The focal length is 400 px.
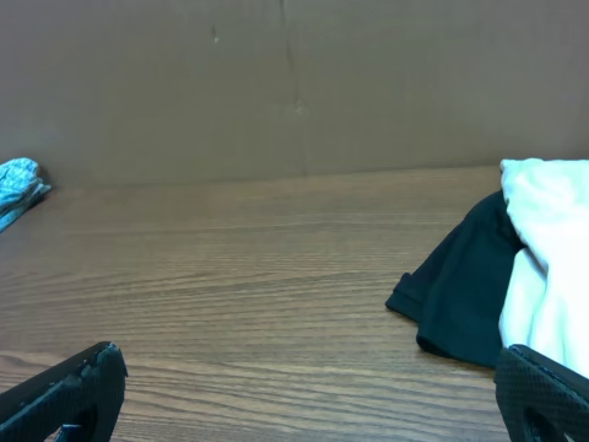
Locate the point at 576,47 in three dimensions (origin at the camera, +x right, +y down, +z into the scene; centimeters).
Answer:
(35.4, -21.8, 48.1)

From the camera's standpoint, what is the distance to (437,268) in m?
0.369

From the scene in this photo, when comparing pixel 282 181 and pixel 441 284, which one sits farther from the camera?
pixel 282 181

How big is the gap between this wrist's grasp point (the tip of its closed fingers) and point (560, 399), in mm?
51

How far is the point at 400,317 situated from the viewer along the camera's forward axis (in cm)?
34.5

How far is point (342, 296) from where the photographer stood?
0.379 metres

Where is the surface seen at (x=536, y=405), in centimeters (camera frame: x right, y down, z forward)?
(4.8, 3.7, 7.7)

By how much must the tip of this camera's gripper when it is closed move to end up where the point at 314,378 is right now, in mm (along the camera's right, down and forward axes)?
(12, 86, 208)

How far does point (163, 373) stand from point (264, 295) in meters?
0.115

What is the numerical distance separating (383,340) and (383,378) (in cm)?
3.7

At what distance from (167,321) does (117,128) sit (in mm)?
400

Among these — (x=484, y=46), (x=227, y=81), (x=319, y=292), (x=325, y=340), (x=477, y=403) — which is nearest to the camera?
(x=477, y=403)

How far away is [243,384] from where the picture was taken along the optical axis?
1.014 ft

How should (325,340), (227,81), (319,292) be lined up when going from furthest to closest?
(227,81)
(319,292)
(325,340)

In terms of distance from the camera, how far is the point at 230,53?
557mm

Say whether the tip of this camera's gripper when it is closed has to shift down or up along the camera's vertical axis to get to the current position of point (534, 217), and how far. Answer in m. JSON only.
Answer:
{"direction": "up", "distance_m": 0.037}

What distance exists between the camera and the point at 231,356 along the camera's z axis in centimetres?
33.6

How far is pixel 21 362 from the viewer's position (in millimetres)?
367

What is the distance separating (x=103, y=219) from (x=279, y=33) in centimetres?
37.4

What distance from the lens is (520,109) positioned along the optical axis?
20.96 inches

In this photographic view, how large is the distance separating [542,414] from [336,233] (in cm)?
40.3

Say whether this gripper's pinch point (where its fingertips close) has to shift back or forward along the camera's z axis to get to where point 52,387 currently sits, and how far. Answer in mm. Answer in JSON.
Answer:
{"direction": "back", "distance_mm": 24}

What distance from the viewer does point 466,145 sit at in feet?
1.875

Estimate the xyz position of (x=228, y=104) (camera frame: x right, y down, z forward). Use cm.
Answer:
(-9.8, -17.4, 59.9)

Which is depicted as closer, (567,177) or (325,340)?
(325,340)

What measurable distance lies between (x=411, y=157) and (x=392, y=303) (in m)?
0.310
